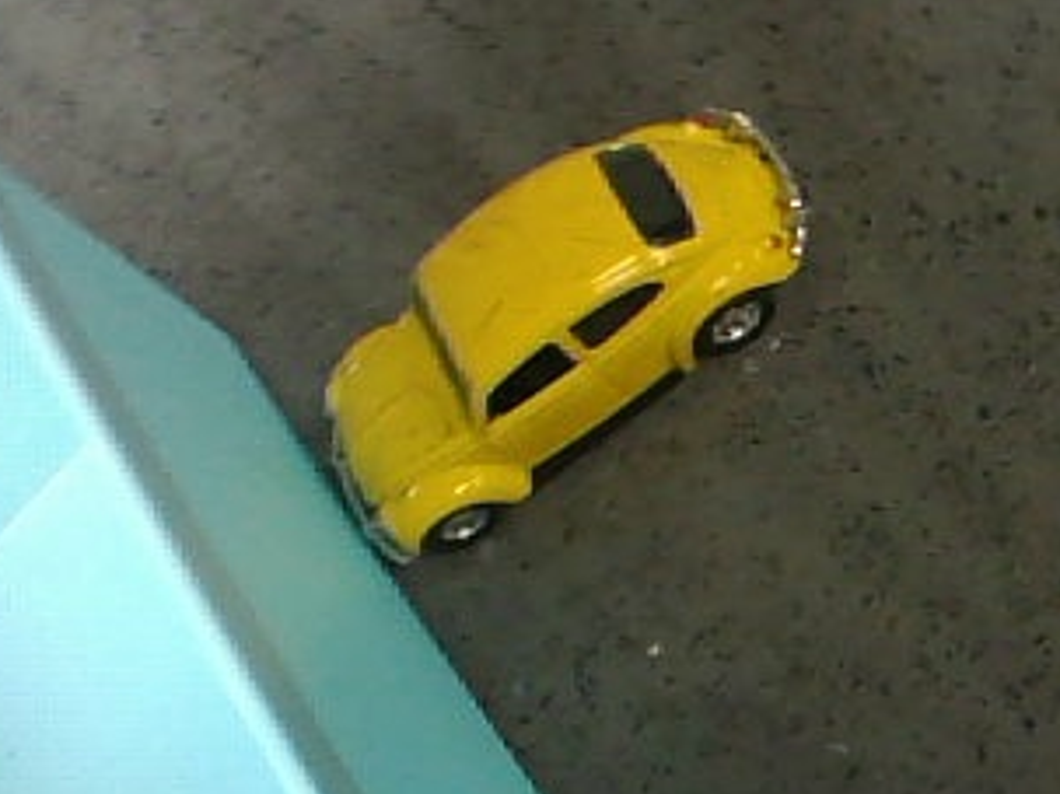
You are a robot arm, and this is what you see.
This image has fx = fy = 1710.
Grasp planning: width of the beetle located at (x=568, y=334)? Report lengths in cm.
4.9
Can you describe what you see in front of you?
I see a toy car shaped like a classic Beetle, with dark windows and silver bumpers, resting on a speckled surface. Its front end is right by the edge of a flat-sided, pale blue-green object on the left.
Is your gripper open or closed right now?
I can't tell, because I don't clearly see any gripper fingers in this view.
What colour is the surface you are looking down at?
It is dark grey with darker specks.
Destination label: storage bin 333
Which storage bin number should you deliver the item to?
Storage bin 333.
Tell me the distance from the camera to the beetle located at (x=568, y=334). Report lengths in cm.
32.9
